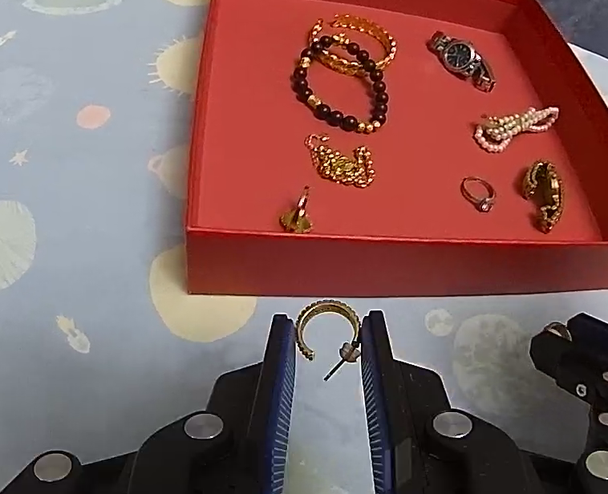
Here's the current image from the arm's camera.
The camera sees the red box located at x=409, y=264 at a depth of 19.1 centimeters.
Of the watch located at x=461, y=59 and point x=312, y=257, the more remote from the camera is the watch located at x=461, y=59.
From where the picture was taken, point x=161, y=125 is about 24.9 centimeters away.
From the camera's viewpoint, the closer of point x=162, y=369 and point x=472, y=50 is point x=162, y=369.
